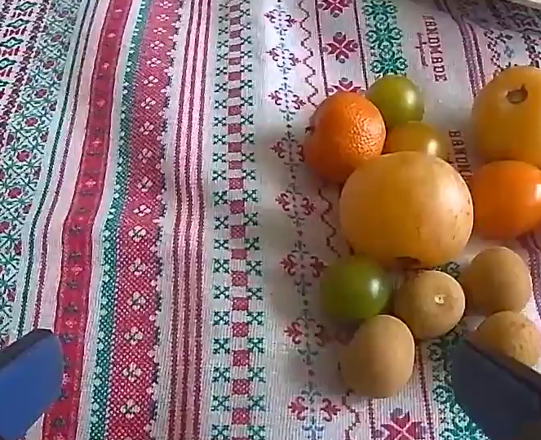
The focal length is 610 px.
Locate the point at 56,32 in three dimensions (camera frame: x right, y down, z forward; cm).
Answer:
(-12.5, -10.9, 32.9)

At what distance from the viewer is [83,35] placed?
0.32 metres

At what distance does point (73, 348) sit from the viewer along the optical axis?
22.4 centimetres

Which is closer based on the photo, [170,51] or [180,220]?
[180,220]

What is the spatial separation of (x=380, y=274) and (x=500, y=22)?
0.19 m

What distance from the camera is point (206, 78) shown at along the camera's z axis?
0.971 feet

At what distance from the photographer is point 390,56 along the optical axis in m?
0.30

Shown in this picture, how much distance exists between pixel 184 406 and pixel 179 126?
127mm

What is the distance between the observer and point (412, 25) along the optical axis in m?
0.30

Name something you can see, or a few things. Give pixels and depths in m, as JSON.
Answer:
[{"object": "striped cloth", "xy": [31, 169], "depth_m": 0.275}]

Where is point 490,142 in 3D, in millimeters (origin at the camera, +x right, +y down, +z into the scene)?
(96, -33, 253)

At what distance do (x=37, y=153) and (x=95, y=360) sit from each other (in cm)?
11.4

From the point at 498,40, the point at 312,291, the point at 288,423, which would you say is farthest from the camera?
the point at 498,40

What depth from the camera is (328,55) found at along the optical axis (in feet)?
1.01

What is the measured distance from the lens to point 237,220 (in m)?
0.25

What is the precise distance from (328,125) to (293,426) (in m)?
0.12

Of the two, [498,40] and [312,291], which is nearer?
[312,291]

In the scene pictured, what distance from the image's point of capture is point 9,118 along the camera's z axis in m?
0.29
